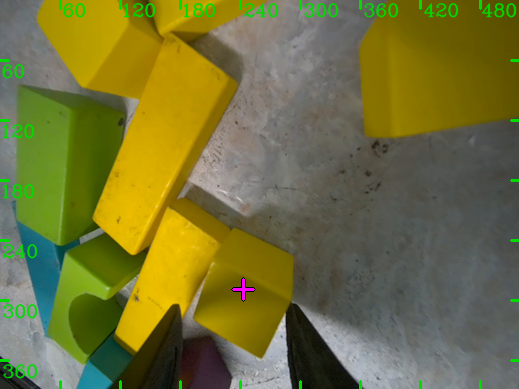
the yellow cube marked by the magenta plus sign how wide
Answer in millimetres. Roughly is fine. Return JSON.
{"estimate_mm": 30}
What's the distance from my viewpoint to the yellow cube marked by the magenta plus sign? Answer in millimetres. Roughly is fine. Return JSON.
{"estimate_mm": 79}
